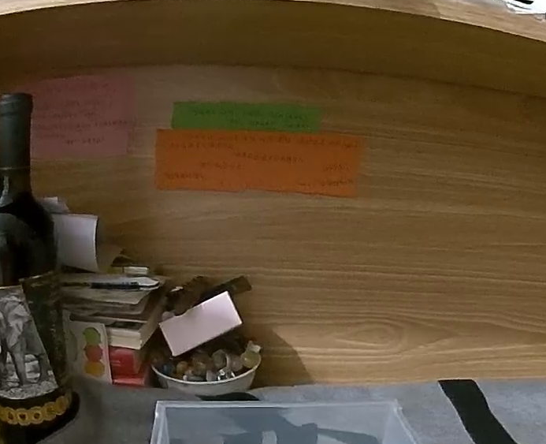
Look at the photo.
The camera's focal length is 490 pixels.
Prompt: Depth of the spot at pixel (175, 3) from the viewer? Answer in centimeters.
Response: About 27.4 cm

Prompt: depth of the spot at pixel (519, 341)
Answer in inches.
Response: About 20.2 in

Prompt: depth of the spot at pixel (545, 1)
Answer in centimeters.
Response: About 48.1 cm

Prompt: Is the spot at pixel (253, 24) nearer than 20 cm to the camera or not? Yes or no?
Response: No

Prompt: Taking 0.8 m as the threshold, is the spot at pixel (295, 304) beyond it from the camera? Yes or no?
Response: No

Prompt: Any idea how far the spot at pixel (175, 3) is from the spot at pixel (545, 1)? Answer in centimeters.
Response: About 45.4 cm

